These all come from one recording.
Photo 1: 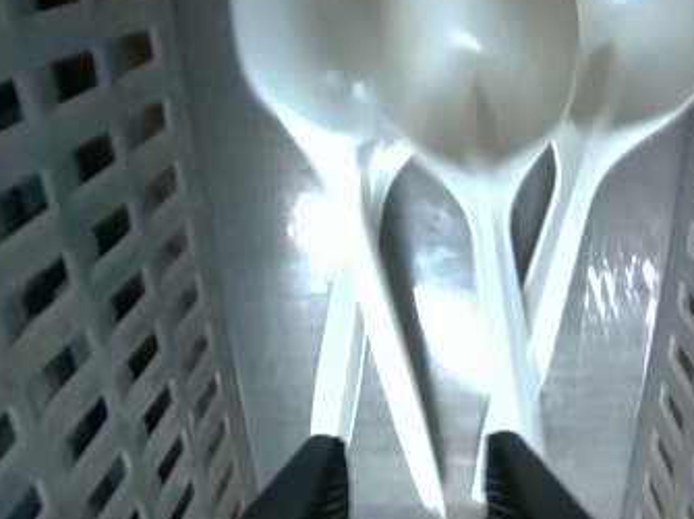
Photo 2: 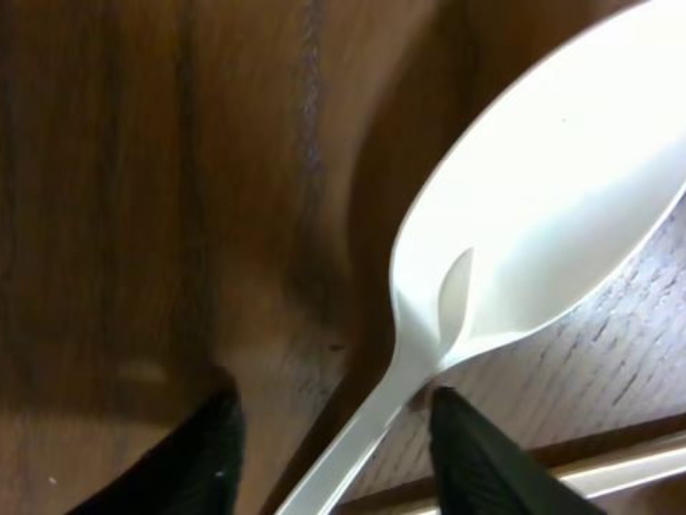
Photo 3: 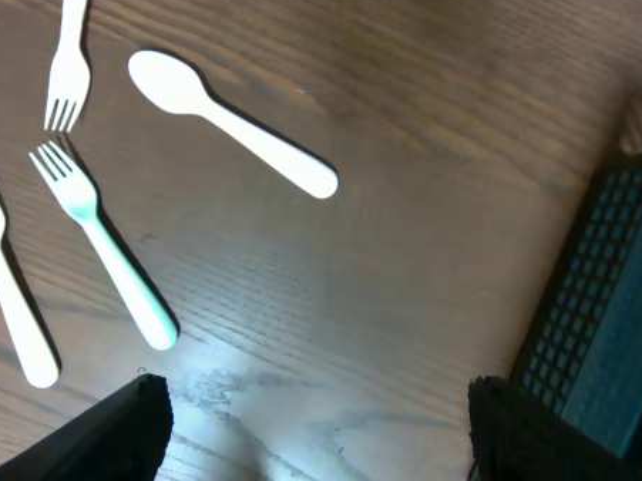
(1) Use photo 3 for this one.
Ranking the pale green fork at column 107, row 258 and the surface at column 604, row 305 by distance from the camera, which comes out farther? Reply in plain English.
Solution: The pale green fork at column 107, row 258 lies farther out.
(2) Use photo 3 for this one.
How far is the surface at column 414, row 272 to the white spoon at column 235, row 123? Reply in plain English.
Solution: The distance is about 164mm.
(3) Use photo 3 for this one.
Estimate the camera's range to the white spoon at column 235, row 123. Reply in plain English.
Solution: I'd estimate 316mm.
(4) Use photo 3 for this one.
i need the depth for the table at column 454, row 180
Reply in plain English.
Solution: Looks like 328mm.
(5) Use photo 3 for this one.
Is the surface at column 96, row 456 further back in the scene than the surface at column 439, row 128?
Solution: no
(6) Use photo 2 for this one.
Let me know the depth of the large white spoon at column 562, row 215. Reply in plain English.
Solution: Its depth is about 77mm.
